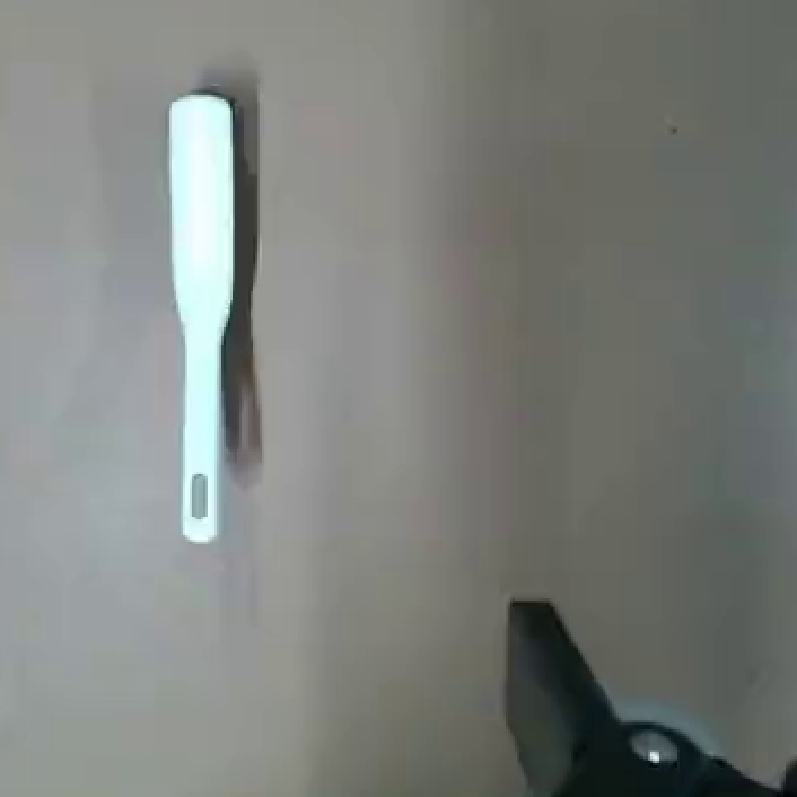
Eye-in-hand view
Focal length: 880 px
Prompt: Measure the sideways offset of the brush handle seen at (204, 342) from the jaws. Answer in a sentence.
Response: My estimate is 61 mm left.

Prompt: how far do I still have to push forward to be even with the brush handle seen at (204, 342)
Tell me briefly.
Response: The brush handle seen at (204, 342): 405 mm.

